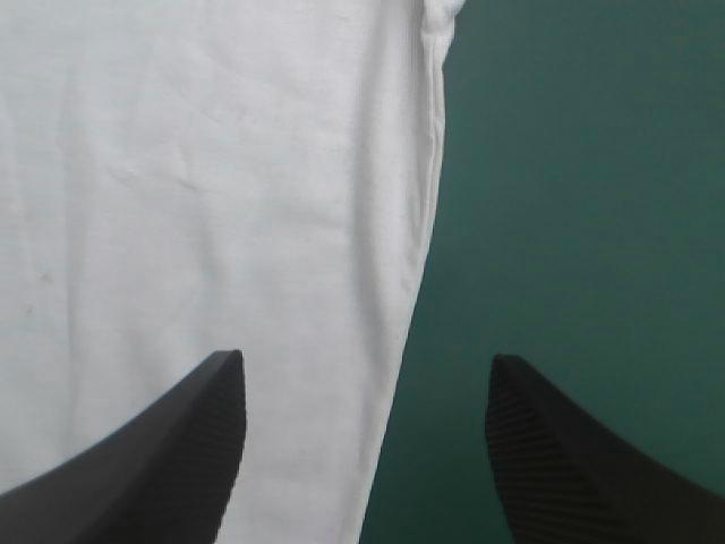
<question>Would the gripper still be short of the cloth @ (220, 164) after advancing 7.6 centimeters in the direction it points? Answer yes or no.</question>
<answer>yes</answer>
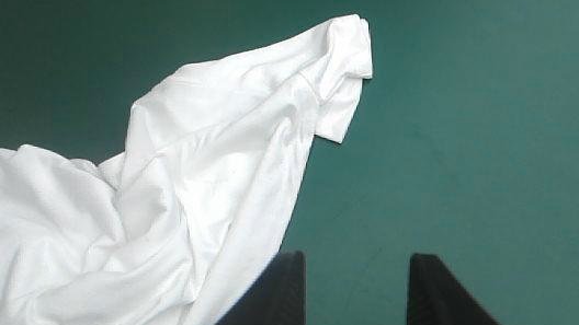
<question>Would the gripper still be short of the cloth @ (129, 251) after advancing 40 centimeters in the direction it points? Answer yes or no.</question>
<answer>no</answer>
